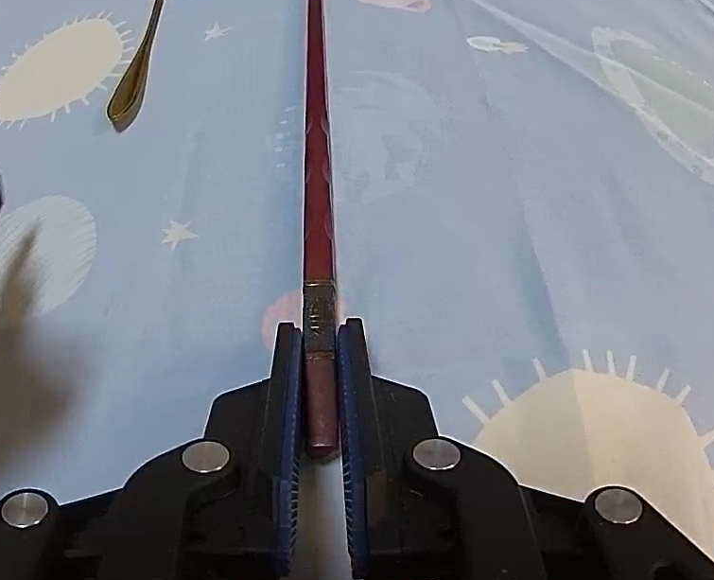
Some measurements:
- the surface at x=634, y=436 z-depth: 11 centimetres.
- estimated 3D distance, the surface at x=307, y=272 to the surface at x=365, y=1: 12 centimetres.
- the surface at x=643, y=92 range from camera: 16 centimetres.
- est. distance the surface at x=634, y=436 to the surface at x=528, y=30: 14 centimetres.
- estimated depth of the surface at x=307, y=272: 14 centimetres.
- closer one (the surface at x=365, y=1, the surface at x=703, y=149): The surface at x=703, y=149.
